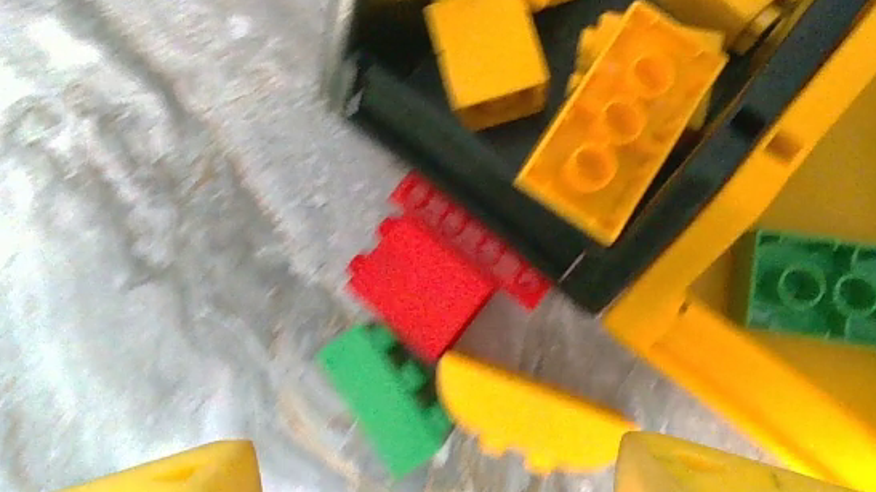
Ranked by vertical place in the image, with rank 1 nearest the top edge, which of the yellow-orange brick @ (594, 164) or the green brick @ (385, 385) has the lower-numbered rank?
the yellow-orange brick
Moving the green brick @ (385, 385) only sideways to close the gap with the yellow-orange brick @ (594, 164), does it go left or right?
right
Which is horizontally closer to the left edge of the image, the green brick @ (385, 385) or the yellow-orange brick @ (594, 164)?
the green brick
